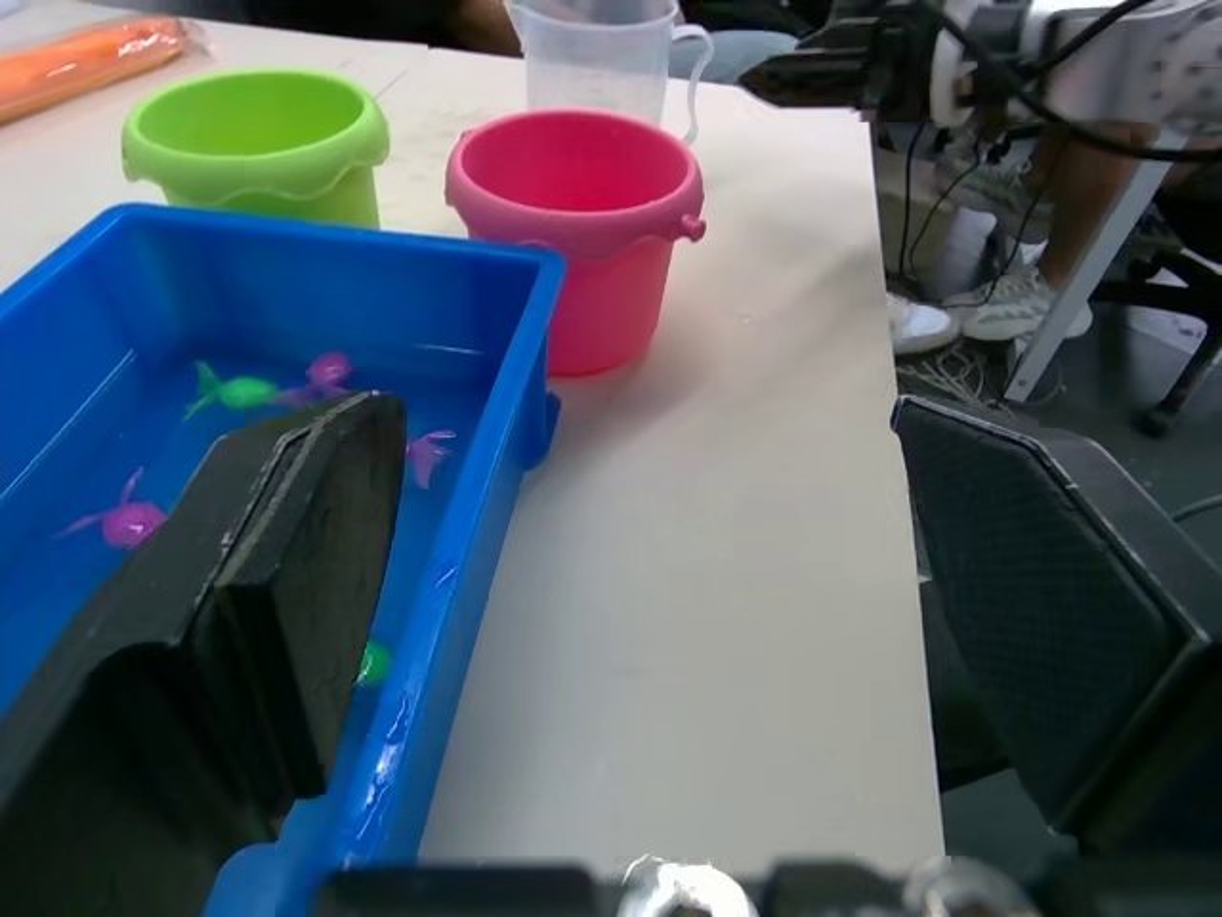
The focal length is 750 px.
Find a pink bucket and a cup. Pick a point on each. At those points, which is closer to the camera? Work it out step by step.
Pink bucket: at (596, 186), depth ≈ 39.2 cm
Cup: at (226, 161), depth ≈ 31.8 cm
Compare the depths: 31.8 < 39.2
Closer to the camera: cup
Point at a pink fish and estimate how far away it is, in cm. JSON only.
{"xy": [128, 524], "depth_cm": 26.9}
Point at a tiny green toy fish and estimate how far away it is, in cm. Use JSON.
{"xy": [243, 392], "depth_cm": 32.9}
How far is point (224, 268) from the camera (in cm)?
32.5
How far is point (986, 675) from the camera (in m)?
0.08
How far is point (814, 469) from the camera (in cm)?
33.5
